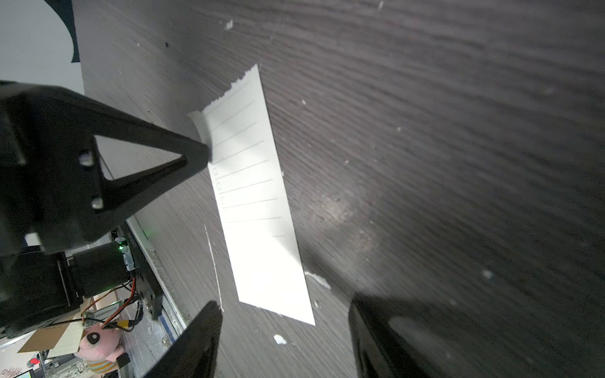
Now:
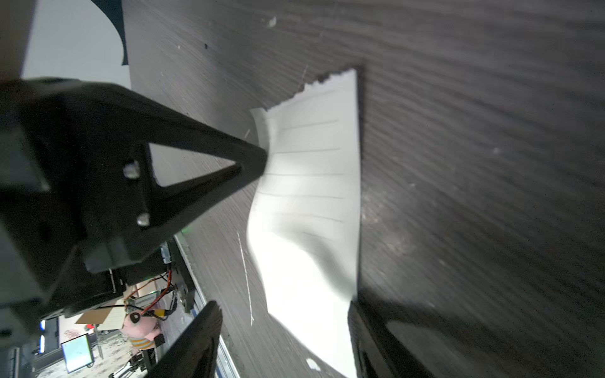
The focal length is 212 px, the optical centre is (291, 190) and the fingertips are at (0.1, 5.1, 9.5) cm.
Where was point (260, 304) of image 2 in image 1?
[230, 294]
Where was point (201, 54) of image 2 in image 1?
[162, 52]
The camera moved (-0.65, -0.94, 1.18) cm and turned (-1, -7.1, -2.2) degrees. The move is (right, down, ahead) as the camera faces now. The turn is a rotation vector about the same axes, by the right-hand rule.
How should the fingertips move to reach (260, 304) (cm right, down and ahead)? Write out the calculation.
Match in image 1: (230, 294)
Lens distortion: small
With the camera's turn undone = (230, 294) rotated by (1, 7.1, 2.2) degrees = (254, 285)
Disparity in y = 285 - 304 = -19 px
Pixels from centre = 285 - 190 = 95 px
Depth = (focal length · move down - pixels from centre · move ahead) / disparity = (212 · (-0.94) - 95 · 1.18) / (-19) = (-199.28 - 112.1) / (-19) = -311.38 / (-19) = 16.4 cm
Right of the camera ≈ -2.4 cm
Down from the camera ≈ 8.2 cm
From the fingertips = (right, down, depth) - fingertips = (-2.4, 8.2, 16.4) - (0.1, 5.1, 9.5) = (-2.5, 3.1, 6.9) cm
Is that point where the fingertips would close? no
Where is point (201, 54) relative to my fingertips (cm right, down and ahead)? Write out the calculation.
Match in image 1: (162, 52)
Lens distortion: small
With the camera's turn undone = (162, 52) rotated by (1, 7.1, 2.2) degrees = (199, 51)
Disparity in y = 51 - 54 = -3 px, too small to triangulate
Depth ≈ 16.3 cm
Right of the camera ≈ -6.9 cm
Down from the camera ≈ -9.8 cm
From the fingertips = (right, down, depth) - fingertips = (-6.9, -9.8, 16.3) - (0.1, 5.1, 9.5) = (-7.0, -14.9, 6.8) cm
Is that point where the fingertips would close? no
